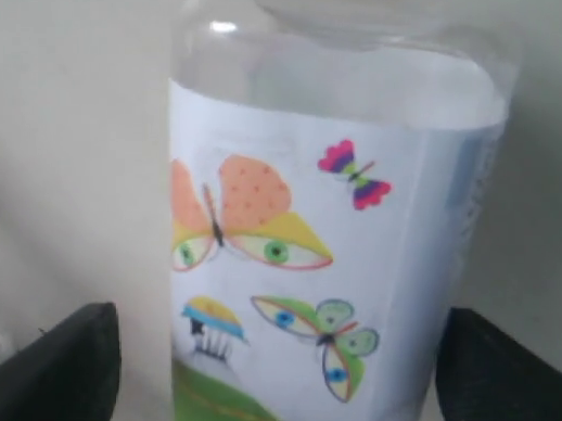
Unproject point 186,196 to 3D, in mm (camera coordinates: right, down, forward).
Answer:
(-17, -2, 96)

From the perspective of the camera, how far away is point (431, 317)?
10.3 cm

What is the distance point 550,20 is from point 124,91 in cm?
11.0

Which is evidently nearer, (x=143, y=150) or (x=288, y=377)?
(x=288, y=377)

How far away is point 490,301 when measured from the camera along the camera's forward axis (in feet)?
0.527

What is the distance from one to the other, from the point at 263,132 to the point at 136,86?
0.251 ft

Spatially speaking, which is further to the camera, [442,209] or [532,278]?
[532,278]

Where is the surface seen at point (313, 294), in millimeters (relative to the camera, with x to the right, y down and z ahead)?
(6, 15, 96)

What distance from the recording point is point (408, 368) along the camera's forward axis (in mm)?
105

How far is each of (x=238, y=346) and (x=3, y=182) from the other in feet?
0.368

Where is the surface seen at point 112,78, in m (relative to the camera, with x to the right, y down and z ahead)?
(-0.047, -0.037, 0.150)

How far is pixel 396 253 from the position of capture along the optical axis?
3.67 inches

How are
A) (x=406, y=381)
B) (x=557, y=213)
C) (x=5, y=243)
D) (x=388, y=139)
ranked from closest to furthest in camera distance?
(x=388, y=139) < (x=406, y=381) < (x=557, y=213) < (x=5, y=243)

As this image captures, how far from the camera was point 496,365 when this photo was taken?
0.094 m

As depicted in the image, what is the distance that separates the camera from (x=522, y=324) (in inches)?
6.39

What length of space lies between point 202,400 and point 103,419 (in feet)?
0.067

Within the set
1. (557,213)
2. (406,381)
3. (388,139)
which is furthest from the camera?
(557,213)

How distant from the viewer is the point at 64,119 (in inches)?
6.23

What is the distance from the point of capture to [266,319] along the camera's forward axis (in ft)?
0.325

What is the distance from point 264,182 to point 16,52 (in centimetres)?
10.3

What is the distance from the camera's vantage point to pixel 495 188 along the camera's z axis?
14.5cm

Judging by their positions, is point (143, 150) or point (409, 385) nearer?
point (409, 385)

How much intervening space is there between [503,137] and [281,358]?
0.270 ft
